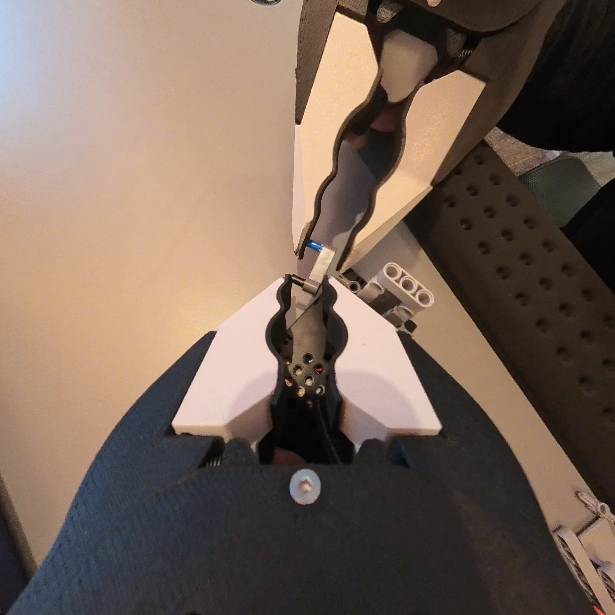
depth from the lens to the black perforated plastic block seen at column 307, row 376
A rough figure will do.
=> It's 0.16 m away.
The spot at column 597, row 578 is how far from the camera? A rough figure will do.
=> I'd estimate 0.15 m.
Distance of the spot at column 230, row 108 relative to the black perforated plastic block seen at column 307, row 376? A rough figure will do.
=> That's roughly 0.23 m.
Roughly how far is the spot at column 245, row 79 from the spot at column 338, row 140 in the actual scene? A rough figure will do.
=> ~0.18 m
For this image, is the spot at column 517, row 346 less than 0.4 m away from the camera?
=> Yes.
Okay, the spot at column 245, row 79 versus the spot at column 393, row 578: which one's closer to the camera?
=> Going with the spot at column 393, row 578.
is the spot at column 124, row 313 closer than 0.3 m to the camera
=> Yes.
